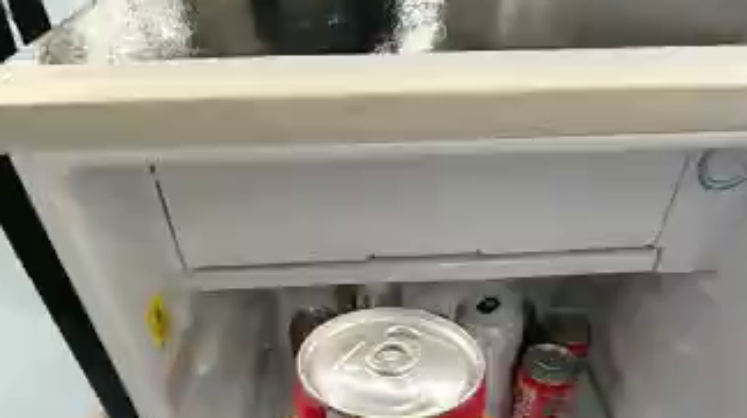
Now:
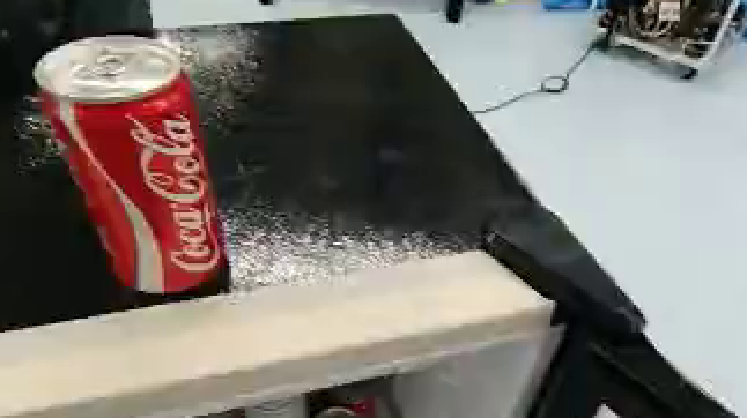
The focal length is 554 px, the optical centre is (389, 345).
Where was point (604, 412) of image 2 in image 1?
out of view
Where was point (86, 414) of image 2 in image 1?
[424, 114]
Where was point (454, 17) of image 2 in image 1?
hidden
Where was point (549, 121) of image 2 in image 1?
out of view
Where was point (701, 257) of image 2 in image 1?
out of view
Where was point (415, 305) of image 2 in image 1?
out of view
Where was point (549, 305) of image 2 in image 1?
out of view
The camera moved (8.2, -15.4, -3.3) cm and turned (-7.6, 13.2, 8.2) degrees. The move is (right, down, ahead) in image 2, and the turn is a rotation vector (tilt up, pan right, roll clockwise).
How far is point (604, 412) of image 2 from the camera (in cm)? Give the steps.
Same point in image 1: out of view, so can't triangulate
Estimated depth ~ 29.4 cm
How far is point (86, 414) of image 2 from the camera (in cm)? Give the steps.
Same point in image 1: (424, 114)
Lens distortion: small
Corrected for the turn = (424, 114) rotated by (7.6, -13.2, -8.2) degrees = (251, 23)
Disparity in y = 23 - 414 = -391 px
Pixels from centre = 23 - 345 = -322 px
Depth = (focal length * move down - pixels from centre * move ahead) / disparity = (554 * (-15.4) - (-322) * (-3.3)) / (-391) = (-8531.6 - 1062.6) / (-391) = -9594.2 / (-391) = 24.5 cm
